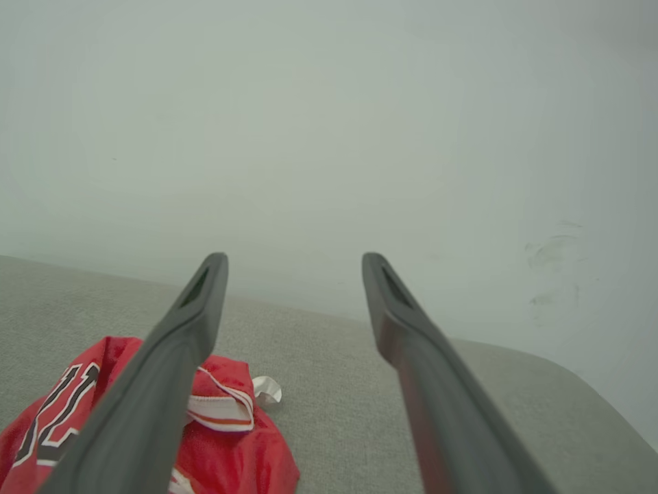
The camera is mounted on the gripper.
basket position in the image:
not in this picture
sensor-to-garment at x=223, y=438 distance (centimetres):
23.0
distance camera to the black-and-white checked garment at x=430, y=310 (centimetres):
not in this picture
